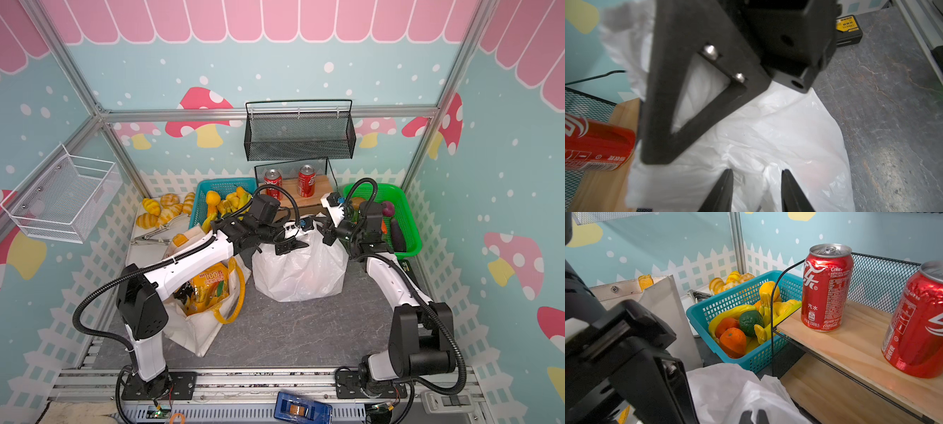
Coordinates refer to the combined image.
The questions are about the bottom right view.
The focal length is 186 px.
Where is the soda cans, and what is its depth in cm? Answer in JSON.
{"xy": [827, 286], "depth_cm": 24.8}
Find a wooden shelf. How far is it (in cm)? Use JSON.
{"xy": [867, 355], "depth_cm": 25.5}
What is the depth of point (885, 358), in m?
0.239
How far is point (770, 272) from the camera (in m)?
0.651
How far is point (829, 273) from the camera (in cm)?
23.8
